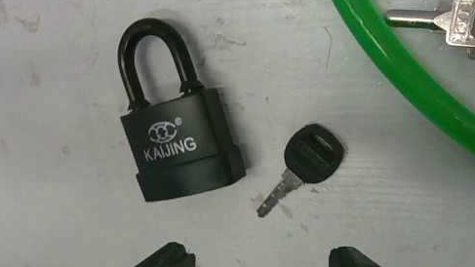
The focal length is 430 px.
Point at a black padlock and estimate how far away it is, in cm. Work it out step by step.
Pixel: (185, 151)
Endpoints: (140, 21), (197, 192)
Apparent size = sqrt((197 - 140)**2 + (192 - 21)**2) = 180 px
True size ~ 8.7 cm
Distance from the camera = focal length * true size / apparent size = 430 * 8.7 / 180 = 20.8 cm
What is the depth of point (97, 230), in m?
0.293
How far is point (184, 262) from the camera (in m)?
0.136
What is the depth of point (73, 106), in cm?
25.7
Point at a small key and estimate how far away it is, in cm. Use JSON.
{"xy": [314, 149], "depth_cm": 20.4}
